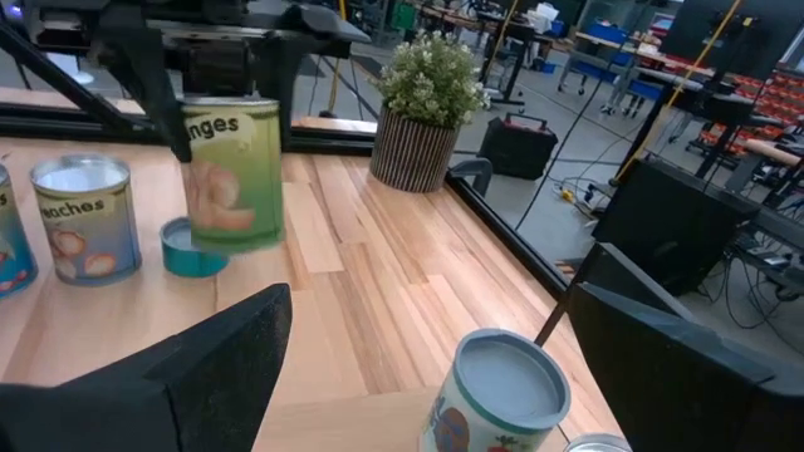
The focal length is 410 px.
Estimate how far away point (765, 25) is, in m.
2.034
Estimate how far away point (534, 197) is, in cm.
287.3
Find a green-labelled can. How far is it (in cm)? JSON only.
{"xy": [233, 176], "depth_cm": 25.9}
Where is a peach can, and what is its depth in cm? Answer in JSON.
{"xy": [83, 232], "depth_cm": 34.6}
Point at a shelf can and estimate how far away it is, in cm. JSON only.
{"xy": [503, 389], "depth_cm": 22.1}
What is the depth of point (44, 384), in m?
0.283
